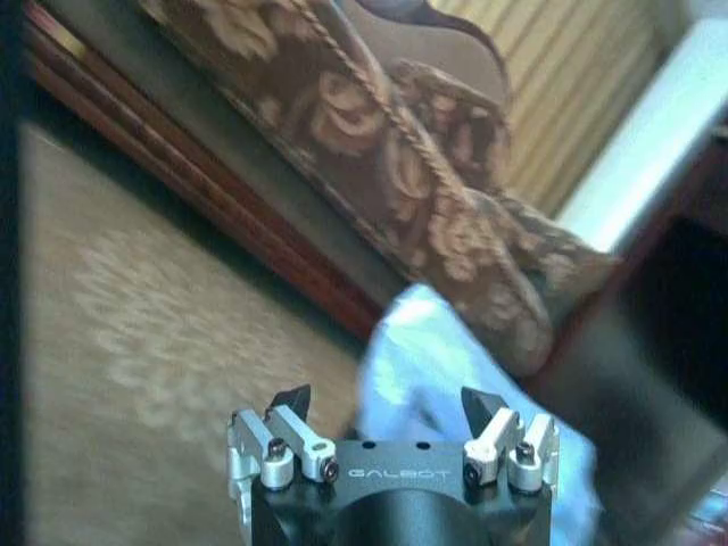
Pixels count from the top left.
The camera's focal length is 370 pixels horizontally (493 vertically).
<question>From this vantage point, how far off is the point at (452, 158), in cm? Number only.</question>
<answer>153.6</answer>
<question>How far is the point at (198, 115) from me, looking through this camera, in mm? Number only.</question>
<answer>664</answer>
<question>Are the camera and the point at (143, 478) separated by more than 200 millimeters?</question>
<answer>yes</answer>
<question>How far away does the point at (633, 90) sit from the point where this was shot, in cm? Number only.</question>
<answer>291.6</answer>
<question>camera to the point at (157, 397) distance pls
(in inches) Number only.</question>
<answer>18.5</answer>
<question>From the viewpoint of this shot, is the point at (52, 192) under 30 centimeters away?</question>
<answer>no</answer>
